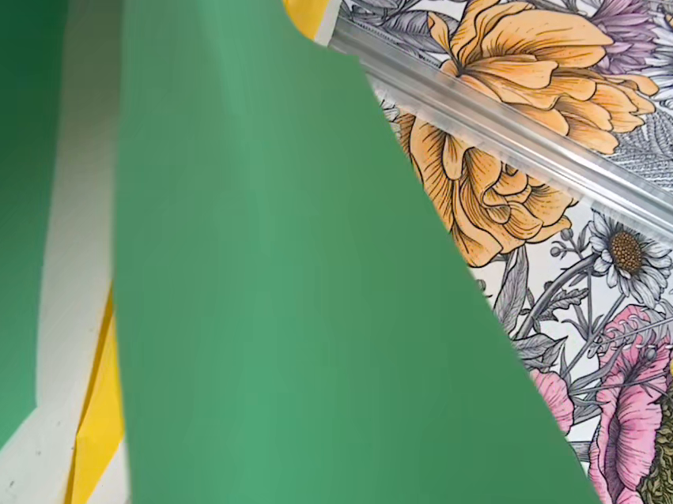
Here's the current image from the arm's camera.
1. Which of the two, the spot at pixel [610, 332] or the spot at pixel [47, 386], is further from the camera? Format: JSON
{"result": "spot at pixel [610, 332]"}
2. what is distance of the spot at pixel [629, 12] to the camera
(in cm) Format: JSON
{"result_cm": 41.9}
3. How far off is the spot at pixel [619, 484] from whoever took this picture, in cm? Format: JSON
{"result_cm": 62.6}
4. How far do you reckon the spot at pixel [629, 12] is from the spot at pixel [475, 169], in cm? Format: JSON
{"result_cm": 23.9}
